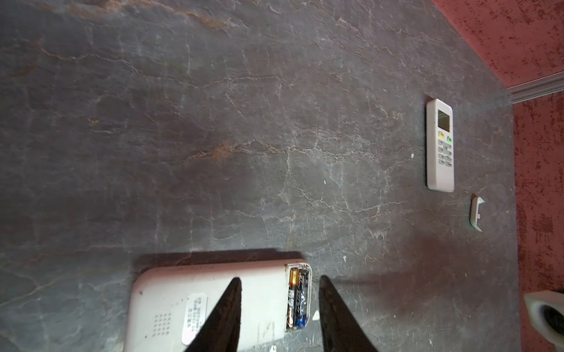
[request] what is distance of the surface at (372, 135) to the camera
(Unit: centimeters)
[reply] The z-distance from the camera to the surface at (372, 135) is 24.9 centimeters.
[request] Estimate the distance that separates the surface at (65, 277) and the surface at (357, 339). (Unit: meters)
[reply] A string stretched from the surface at (65, 277) to the surface at (357, 339) would measure 0.155 meters.
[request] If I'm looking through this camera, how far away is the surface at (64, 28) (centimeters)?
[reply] The range from the camera to the surface at (64, 28) is 12.0 centimeters.
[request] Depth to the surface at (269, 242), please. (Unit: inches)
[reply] In camera coordinates, the surface at (269, 242) has a depth of 6.8 inches.
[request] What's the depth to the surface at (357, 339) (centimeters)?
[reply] The distance between the lens and the surface at (357, 339) is 6.0 centimeters.
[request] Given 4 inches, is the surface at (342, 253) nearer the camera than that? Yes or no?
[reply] no
